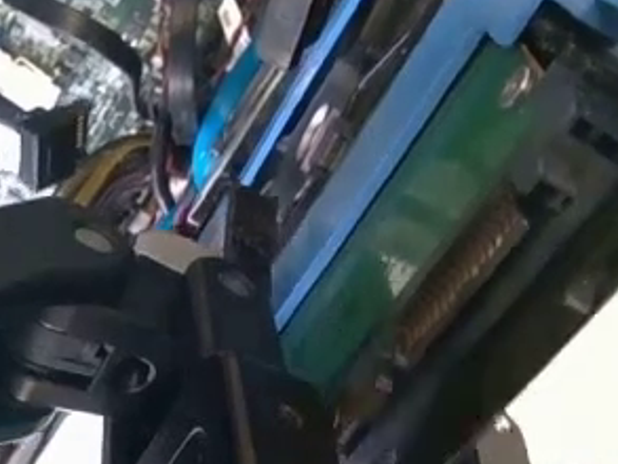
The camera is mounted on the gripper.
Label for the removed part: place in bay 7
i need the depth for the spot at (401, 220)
5.3 in
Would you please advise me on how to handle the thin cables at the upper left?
Please move them gently and avoid pulling or sharply bending them.
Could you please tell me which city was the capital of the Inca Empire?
The capital of the Inca Empire was Cusco.
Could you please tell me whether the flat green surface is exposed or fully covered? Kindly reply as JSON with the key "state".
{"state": "exposed"}
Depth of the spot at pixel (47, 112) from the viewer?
6.2 in
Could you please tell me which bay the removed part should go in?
The removed part should go in bay 7.
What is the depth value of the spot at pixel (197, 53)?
9.8 in
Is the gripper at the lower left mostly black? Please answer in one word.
Yes
